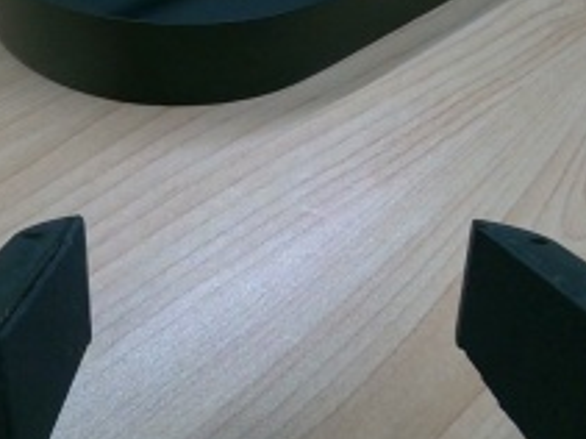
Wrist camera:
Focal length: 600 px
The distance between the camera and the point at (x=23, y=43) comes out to 189 mm.
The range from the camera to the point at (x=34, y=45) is 187 mm.
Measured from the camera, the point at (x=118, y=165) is 174 mm away.
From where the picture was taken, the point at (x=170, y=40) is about 175 mm away.
